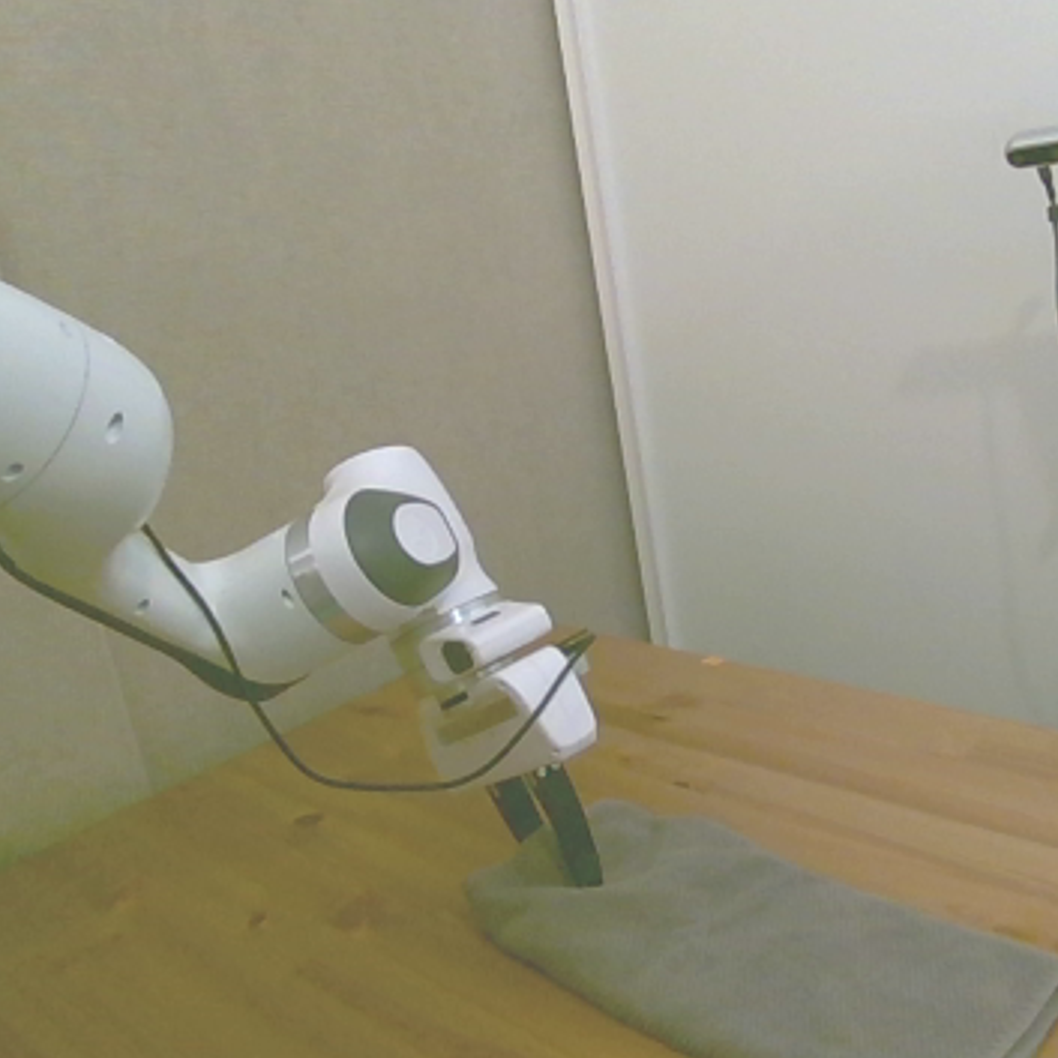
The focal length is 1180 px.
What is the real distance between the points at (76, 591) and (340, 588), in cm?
14.8
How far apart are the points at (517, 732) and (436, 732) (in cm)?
12.9
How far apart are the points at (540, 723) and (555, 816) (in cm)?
8.8
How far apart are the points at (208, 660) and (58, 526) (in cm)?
21.0
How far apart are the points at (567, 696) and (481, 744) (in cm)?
10.6
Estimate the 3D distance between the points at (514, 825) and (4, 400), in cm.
49.2
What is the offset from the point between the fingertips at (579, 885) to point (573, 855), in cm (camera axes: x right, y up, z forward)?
-0.1, 3.2, -3.4
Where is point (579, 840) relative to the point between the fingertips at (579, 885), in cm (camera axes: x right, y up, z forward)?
0.3, 4.2, -3.2
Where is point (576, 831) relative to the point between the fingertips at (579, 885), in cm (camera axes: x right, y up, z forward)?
0.1, 4.9, -3.2
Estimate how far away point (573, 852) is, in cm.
82.5
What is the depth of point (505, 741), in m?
0.829
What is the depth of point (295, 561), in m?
0.749
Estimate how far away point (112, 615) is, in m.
0.692
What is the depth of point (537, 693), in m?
0.784
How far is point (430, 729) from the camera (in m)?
0.915
